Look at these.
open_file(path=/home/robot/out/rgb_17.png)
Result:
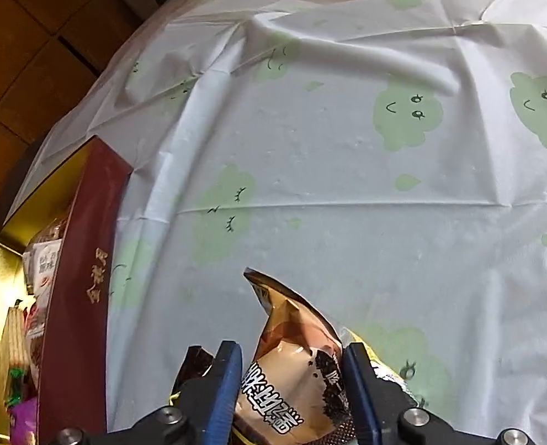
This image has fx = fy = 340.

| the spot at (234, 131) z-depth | 25.3 centimeters |
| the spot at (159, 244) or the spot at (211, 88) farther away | the spot at (211, 88) |
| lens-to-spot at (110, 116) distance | 42.2 centimeters |
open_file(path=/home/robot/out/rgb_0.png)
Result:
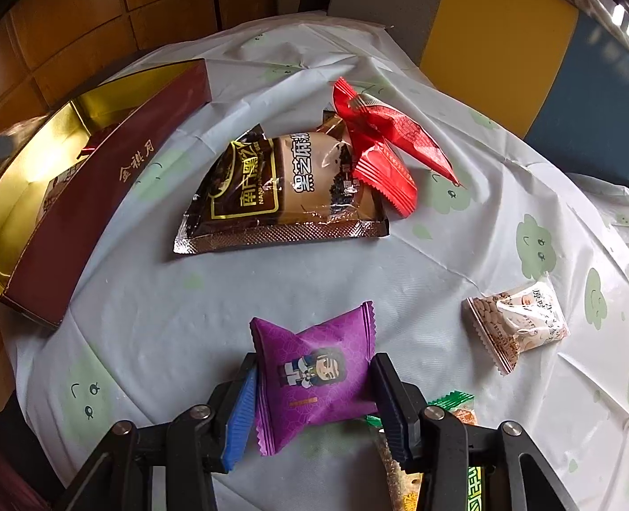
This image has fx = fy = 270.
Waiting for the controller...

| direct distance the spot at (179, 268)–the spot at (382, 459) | 14.7 centimeters |
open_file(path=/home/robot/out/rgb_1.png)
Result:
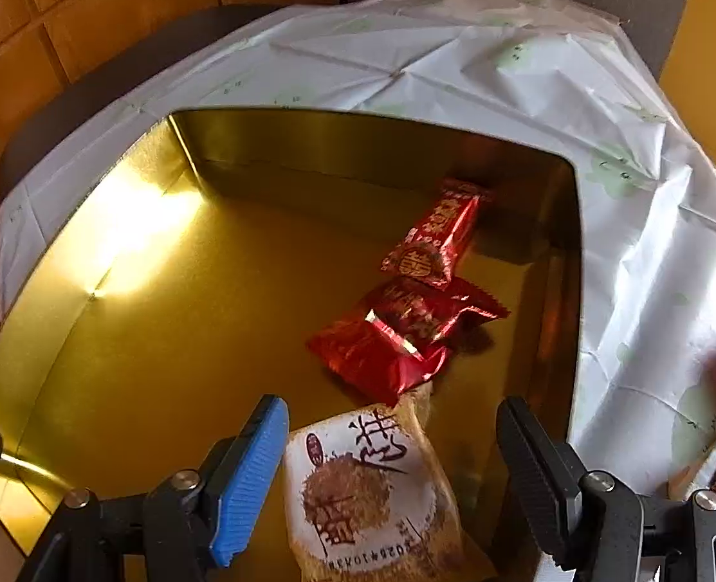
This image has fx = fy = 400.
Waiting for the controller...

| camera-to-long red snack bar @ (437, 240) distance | 19.0 centimeters |
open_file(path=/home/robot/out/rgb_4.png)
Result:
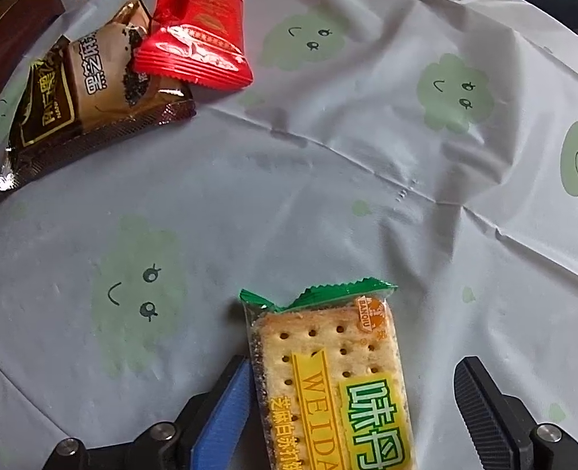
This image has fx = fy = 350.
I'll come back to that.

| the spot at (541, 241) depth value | 14.0 centimeters |
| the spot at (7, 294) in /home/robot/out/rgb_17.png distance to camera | 35.6 centimeters |
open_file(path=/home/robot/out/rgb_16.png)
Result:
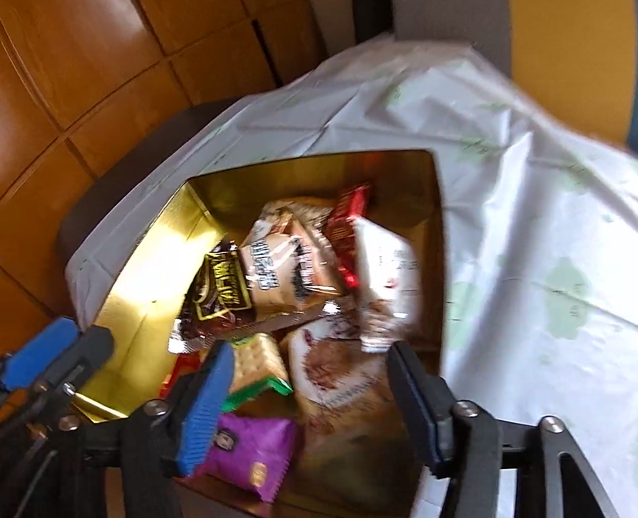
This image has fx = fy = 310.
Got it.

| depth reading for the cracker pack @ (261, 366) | 16.9 centimeters |
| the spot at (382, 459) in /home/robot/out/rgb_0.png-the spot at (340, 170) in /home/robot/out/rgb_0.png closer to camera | the spot at (382, 459) in /home/robot/out/rgb_0.png |
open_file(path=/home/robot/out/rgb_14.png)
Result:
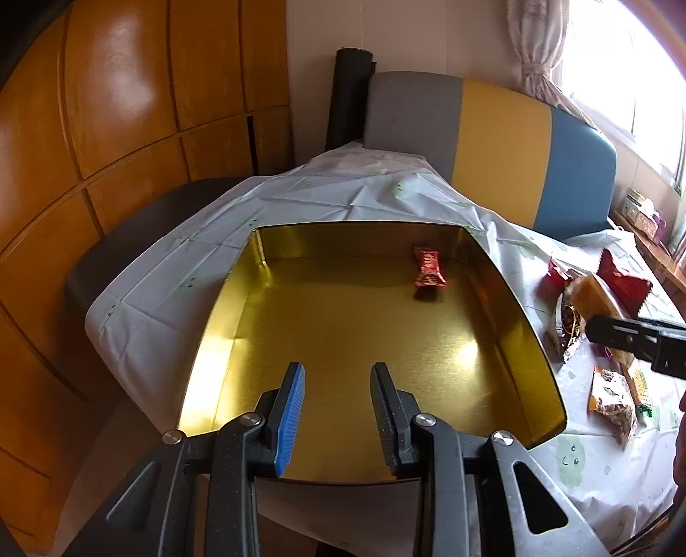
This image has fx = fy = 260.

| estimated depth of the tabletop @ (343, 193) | 49.1 centimeters |
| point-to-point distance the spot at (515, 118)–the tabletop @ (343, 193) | 80.7 centimeters |
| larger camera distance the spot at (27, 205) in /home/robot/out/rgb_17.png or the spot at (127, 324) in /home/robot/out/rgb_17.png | the spot at (27, 205) in /home/robot/out/rgb_17.png |
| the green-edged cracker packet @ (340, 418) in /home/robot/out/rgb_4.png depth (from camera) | 10.2 centimeters |
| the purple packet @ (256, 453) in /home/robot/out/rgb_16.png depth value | 14.9 centimeters |
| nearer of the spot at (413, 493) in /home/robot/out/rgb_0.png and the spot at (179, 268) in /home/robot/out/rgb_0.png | the spot at (413, 493) in /home/robot/out/rgb_0.png |
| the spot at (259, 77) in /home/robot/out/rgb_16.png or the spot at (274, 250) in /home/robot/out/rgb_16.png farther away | the spot at (259, 77) in /home/robot/out/rgb_16.png |
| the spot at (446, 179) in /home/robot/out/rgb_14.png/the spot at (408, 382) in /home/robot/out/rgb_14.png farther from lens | the spot at (446, 179) in /home/robot/out/rgb_14.png |
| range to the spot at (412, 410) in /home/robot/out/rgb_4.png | 11.7 centimeters |
